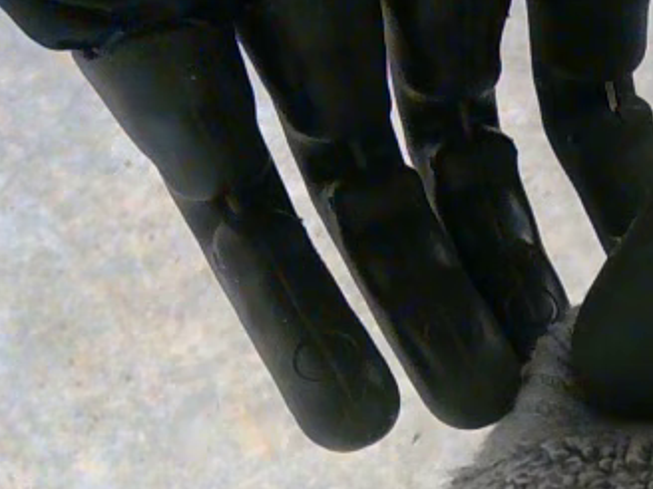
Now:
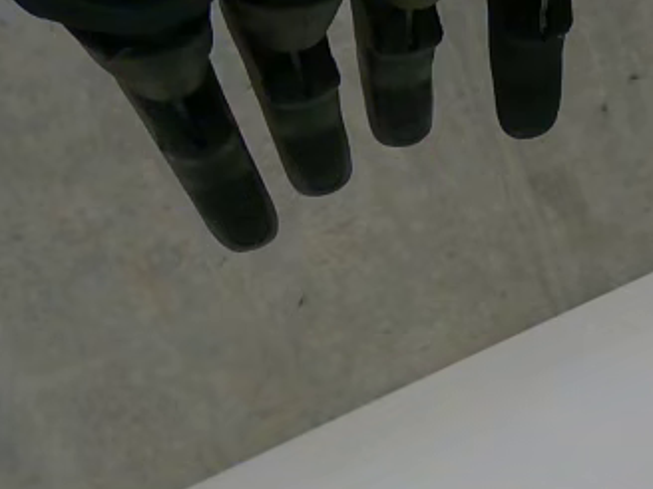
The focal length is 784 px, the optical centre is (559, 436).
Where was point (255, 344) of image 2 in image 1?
[365, 484]
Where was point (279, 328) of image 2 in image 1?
[391, 467]
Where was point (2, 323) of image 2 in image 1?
[108, 466]
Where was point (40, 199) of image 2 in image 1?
[152, 338]
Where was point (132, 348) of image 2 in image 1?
out of view
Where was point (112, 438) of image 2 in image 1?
out of view
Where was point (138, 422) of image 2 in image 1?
out of view
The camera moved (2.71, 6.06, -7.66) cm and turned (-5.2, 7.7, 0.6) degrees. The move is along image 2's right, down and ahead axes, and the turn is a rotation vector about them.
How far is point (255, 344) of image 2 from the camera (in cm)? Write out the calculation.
Same point in image 1: (365, 484)
Lens distortion: small
Corrected for the turn = (365, 484) rotated by (5.2, -7.7, -0.6) degrees = (249, 416)
Parallax in y = 416 - 344 = 72 px
Pixels from centre = 416 - 436 = -20 px
Depth = (focal length · move down - pixels from centre · move ahead) / parallax = (784 · 6.06 - (-20) · (-7.66)) / 72 = (4751.04 - 153.2) / 72 = 4597.84 / 72 = 63.9 cm
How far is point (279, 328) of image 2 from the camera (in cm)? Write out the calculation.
Same point in image 1: (391, 467)
Lens distortion: small
Corrected for the turn = (391, 467) rotated by (5.2, -7.7, -0.6) degrees = (277, 398)
Parallax in y = 398 - 328 = 70 px
Pixels from centre = 398 - 436 = -38 px
Depth = (focal length · move down - pixels from centre · move ahead) / parallax = (784 · 6.06 - (-38) · (-7.66)) / 70 = (4751.04 - 291.08) / 70 = 4459.96 / 70 = 63.7 cm
